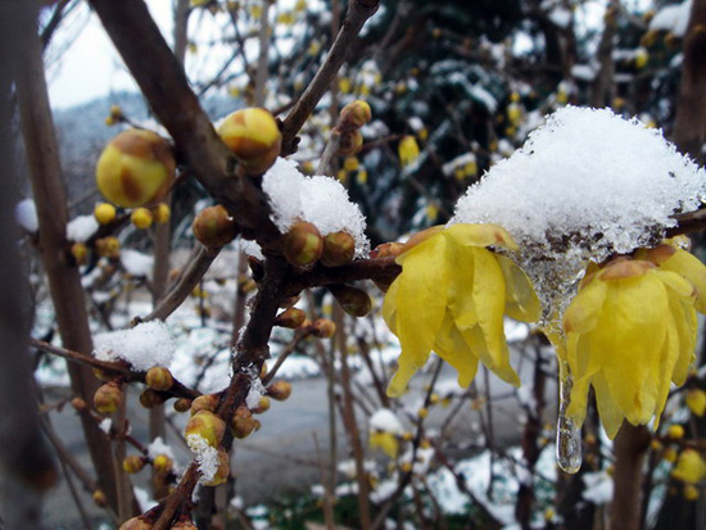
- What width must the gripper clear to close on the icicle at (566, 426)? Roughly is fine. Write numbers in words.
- three millimetres
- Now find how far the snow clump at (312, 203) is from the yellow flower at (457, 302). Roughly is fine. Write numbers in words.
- twenty-three millimetres
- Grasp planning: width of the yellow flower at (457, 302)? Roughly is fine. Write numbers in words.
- eighteen millimetres
